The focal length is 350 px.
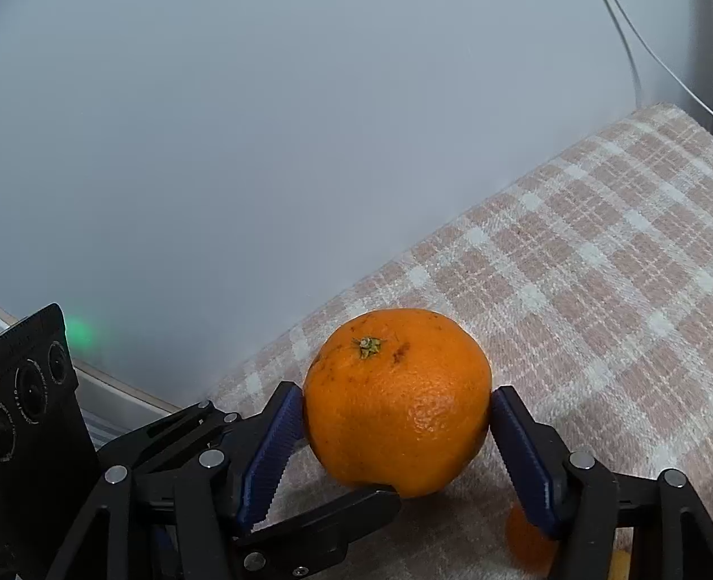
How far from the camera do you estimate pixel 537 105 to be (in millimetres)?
161

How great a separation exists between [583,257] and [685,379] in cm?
7.9

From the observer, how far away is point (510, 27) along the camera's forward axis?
125mm

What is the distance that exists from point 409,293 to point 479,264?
0.04 meters

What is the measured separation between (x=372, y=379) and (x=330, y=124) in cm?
11.0

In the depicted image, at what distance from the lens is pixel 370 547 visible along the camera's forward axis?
0.12 metres

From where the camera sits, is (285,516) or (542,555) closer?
(542,555)

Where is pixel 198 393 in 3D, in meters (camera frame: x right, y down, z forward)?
(-0.119, 0.075, 0.232)

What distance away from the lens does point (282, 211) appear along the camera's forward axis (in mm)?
164

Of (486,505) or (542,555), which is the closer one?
(542,555)

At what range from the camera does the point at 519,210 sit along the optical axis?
0.582 ft

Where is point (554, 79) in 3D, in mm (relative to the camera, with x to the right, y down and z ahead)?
(111, -125, 150)

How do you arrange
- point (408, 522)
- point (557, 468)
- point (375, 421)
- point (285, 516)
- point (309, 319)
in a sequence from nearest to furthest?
1. point (557, 468)
2. point (375, 421)
3. point (408, 522)
4. point (285, 516)
5. point (309, 319)

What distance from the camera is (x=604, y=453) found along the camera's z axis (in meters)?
0.10

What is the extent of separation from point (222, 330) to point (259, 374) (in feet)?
0.12

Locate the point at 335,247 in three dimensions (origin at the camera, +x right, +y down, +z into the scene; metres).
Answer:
(-0.011, -0.023, 0.188)

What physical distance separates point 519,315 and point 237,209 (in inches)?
5.55

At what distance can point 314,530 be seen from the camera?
7.9 cm

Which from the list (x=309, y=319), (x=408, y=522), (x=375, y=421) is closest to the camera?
(x=375, y=421)

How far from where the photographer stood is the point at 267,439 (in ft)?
0.28

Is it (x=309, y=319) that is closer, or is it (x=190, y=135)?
(x=190, y=135)

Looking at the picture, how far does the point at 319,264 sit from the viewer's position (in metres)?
0.19

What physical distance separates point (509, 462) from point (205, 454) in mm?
83
